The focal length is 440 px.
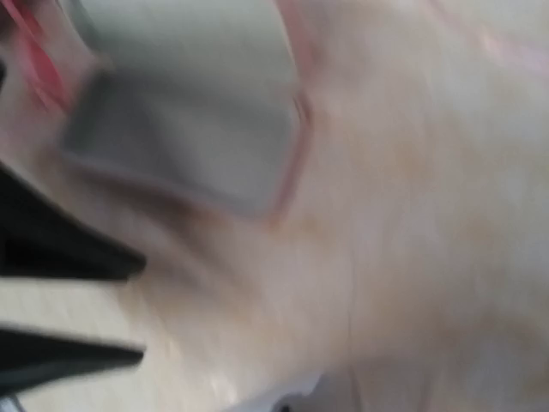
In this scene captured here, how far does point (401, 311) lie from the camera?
19.1cm

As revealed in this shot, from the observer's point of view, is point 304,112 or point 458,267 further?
point 304,112

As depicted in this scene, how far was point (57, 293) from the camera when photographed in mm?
259

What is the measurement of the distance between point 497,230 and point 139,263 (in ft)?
0.52

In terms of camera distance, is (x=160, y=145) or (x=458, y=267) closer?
(x=458, y=267)

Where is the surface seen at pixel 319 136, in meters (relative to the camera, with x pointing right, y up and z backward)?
(0.025, 0.036, -0.222)

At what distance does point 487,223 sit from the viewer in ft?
0.61

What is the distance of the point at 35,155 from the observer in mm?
292

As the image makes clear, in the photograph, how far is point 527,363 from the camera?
167 mm

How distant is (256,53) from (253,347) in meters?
0.15

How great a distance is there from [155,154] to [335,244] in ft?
0.39

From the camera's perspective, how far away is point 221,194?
232mm

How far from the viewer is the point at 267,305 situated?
0.697 feet

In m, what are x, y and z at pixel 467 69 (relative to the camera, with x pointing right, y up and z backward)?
(0.099, 0.068, -0.203)

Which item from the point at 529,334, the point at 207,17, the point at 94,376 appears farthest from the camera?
the point at 94,376

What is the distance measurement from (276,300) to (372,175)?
77 millimetres

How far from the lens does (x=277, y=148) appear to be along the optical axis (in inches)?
8.92

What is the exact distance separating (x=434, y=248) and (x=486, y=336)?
46 millimetres

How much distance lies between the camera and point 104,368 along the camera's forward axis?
6.05 inches

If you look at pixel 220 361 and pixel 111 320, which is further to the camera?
pixel 111 320

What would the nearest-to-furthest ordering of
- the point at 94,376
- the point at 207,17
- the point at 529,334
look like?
the point at 529,334 < the point at 207,17 < the point at 94,376

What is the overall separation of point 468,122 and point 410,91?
1.30 inches

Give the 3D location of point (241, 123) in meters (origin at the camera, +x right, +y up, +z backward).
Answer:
(-0.016, 0.045, -0.236)
